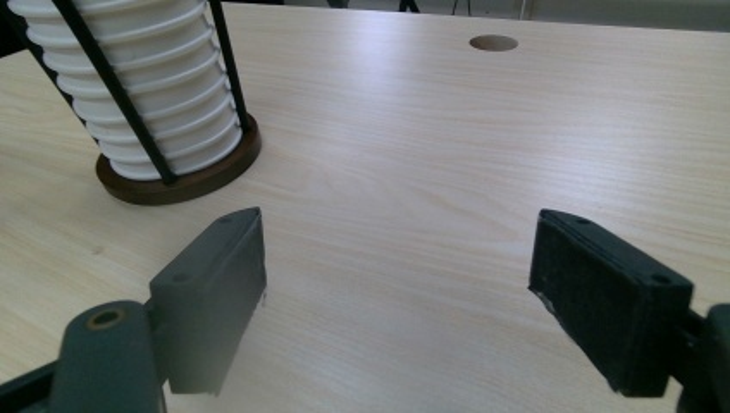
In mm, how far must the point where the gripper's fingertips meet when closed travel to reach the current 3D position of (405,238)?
82

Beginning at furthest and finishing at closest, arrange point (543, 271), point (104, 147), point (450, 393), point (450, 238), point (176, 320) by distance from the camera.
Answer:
point (104, 147) → point (450, 238) → point (450, 393) → point (543, 271) → point (176, 320)

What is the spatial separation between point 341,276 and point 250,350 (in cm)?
5.1

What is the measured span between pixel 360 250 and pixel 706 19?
5.571 feet

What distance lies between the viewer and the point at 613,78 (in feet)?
1.031

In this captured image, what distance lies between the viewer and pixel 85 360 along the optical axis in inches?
2.02

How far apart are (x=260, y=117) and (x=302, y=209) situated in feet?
0.396

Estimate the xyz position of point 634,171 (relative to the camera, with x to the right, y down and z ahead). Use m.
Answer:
(0.161, -0.021, 0.221)

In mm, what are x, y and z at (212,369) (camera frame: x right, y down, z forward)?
(-29, 31, 72)

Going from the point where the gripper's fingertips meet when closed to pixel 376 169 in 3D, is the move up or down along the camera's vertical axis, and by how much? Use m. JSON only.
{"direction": "up", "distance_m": 0.030}

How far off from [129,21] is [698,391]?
0.231m

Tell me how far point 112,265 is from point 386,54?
309 mm

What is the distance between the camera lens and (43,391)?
0.053 meters

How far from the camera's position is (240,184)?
0.771ft

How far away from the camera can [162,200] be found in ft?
0.725

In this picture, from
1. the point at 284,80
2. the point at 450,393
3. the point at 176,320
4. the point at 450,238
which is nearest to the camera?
the point at 176,320

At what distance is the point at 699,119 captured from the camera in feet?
0.848

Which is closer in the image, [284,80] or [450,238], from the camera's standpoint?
[450,238]

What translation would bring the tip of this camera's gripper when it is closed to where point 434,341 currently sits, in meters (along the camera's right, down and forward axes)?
(0.019, 0.048, 0.038)

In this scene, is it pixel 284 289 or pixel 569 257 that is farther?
pixel 284 289

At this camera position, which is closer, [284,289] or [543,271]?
[543,271]

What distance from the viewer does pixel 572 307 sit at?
3.30 inches

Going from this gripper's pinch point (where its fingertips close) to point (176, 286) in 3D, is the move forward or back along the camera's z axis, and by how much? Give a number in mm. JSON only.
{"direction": "back", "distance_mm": 48}

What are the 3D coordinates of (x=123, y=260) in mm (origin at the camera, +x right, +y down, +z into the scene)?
(-125, 28, 192)

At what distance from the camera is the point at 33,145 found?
0.947 ft

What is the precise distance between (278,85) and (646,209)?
0.294 m

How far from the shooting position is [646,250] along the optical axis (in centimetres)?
17.7
